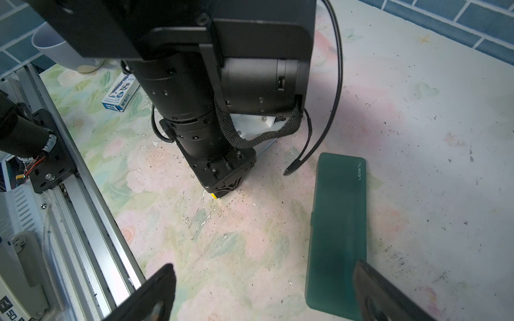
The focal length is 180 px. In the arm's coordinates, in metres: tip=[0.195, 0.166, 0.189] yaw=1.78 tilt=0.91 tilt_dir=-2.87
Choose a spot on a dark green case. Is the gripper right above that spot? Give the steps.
Dark green case: pixel (338, 218)
Where the gripper would land: (271, 260)
Gap right in the picture ≈ 0.091 m
Gap up in the picture ≈ 0.048 m
Picture right, in the arm's axes = (cos(yaw), sin(yaw)) = (cos(1.78), sin(1.78)) = (-0.208, 0.978)
Picture up, in the arm's axes = (-sin(yaw), cos(yaw)) = (-0.978, -0.208)
Move = gap right · picture right + gap up · picture up = 0.091 · (-0.208, 0.978) + 0.048 · (-0.978, -0.208) = (-0.066, 0.079) m
New position = tip + move = (0.195, 0.166) + (-0.066, 0.079) = (0.129, 0.245) m
Distance to move = √((-0.066)² + 0.079²) = 0.103 m
Lined up (within 0.02 m)? 0.103 ≥ 0.02, so no
